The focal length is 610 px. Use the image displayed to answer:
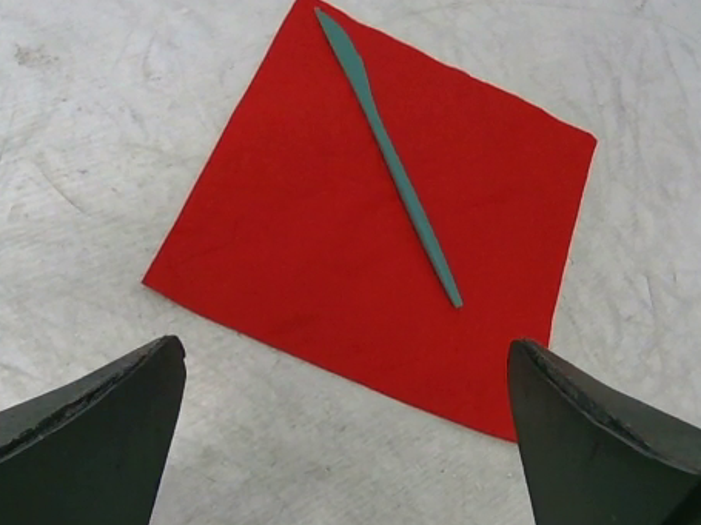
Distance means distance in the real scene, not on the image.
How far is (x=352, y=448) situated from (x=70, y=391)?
0.194 metres

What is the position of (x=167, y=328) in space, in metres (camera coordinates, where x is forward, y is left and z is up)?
(0.278, 0.083, -0.030)

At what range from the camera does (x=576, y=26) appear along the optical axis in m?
0.410

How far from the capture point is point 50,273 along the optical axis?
27.3 centimetres

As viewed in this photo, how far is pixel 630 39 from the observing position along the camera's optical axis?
1.381 ft

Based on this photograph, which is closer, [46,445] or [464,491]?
[46,445]

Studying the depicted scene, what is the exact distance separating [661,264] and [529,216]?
9.4cm

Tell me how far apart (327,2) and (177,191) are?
15.2 cm

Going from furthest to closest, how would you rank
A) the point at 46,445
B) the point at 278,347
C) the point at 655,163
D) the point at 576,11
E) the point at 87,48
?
the point at 576,11 > the point at 655,163 > the point at 87,48 > the point at 278,347 > the point at 46,445

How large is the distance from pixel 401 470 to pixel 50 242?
193 millimetres

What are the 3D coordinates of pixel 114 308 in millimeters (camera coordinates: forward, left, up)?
(275, 106, -21)

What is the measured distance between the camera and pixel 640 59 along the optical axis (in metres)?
0.417

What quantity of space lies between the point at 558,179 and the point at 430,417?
16.6 centimetres

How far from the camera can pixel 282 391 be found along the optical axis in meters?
0.282

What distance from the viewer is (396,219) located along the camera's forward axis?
324 mm

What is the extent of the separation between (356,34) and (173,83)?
11.1cm

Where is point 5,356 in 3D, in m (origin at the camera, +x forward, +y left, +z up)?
(0.257, 0.146, -0.040)

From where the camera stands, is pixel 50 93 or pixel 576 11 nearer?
pixel 50 93

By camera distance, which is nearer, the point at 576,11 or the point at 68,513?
the point at 68,513

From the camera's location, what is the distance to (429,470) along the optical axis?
0.288 meters

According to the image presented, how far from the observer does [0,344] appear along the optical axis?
0.848ft

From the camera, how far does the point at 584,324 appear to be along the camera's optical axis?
33.6cm

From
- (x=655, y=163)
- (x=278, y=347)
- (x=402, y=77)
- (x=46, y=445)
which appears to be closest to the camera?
(x=46, y=445)
